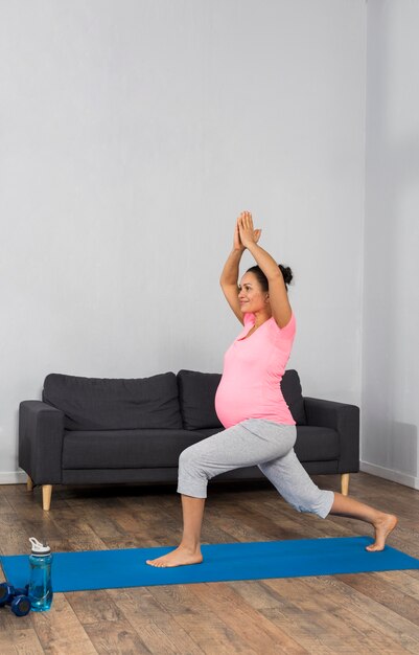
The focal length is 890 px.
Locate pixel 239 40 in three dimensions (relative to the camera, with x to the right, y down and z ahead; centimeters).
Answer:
(22, -204, 632)

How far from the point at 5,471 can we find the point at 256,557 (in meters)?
2.46

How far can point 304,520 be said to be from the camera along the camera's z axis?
4652 mm

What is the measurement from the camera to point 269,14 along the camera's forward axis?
21.0 ft

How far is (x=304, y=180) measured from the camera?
255 inches

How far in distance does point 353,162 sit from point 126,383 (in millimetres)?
2415

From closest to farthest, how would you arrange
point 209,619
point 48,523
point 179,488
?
point 209,619 < point 179,488 < point 48,523

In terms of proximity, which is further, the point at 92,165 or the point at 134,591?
the point at 92,165

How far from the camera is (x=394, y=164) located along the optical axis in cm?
621

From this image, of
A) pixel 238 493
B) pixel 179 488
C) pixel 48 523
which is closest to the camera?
pixel 179 488

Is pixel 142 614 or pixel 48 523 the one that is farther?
pixel 48 523

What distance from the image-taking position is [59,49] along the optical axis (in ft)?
19.3

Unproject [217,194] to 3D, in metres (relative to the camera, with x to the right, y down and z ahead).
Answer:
(0.06, -0.94, 6.25)

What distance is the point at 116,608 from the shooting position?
122 inches

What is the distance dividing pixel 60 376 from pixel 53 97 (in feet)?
6.07

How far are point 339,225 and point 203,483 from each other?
338 centimetres

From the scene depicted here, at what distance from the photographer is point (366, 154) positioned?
21.6 feet

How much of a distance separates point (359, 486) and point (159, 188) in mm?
2419

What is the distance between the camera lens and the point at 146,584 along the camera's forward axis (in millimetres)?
3400

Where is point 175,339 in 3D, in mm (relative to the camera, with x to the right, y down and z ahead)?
(-238, 83, 6129)

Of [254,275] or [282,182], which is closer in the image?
[254,275]

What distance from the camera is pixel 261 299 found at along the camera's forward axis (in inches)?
148

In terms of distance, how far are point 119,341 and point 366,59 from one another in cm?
282
